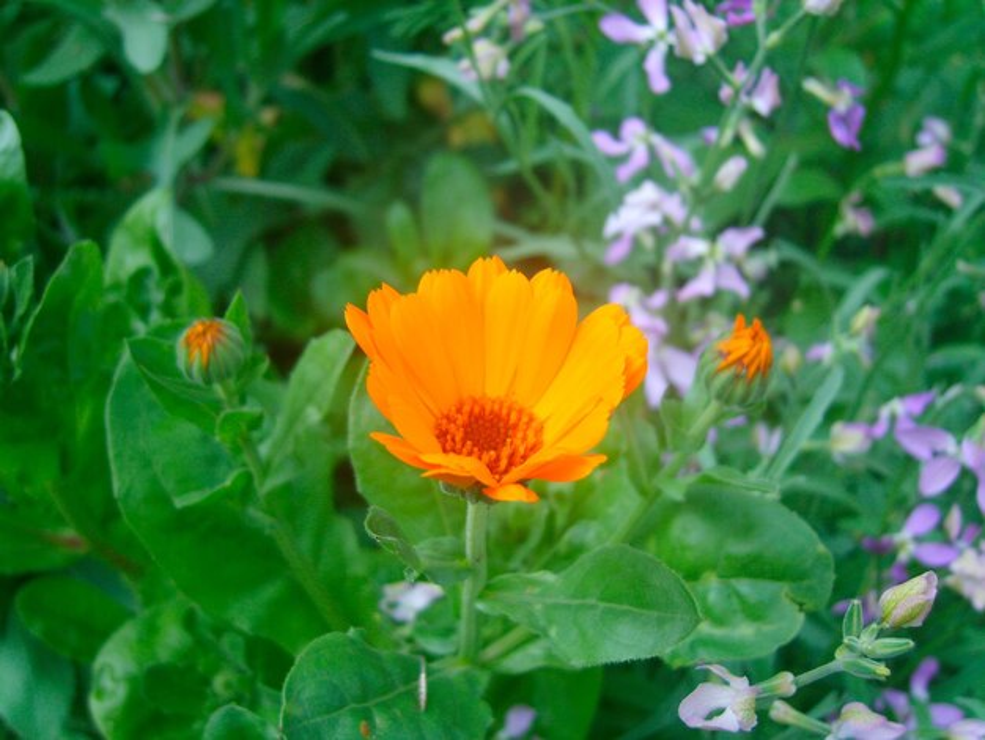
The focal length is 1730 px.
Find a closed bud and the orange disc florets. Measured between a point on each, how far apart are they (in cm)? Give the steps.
Closed bud: pixel (211, 351), depth ~ 29.8 cm
Orange disc florets: pixel (490, 432), depth ~ 29.5 cm
Gap across the image ~ 5.0 cm
Depth gap = 29.8 - 29.5 = 0.3 cm
Distance = sqrt(gap across the image**2 + depth gap**2) = sqrt(5.0**2 + 0.3**2) = 5.0 cm
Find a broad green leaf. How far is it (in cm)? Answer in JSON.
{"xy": [199, 523], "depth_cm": 33.9}
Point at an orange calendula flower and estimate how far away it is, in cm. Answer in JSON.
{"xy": [494, 377], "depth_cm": 30.5}
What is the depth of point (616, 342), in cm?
28.7
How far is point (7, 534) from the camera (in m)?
0.369
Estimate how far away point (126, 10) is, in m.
0.422
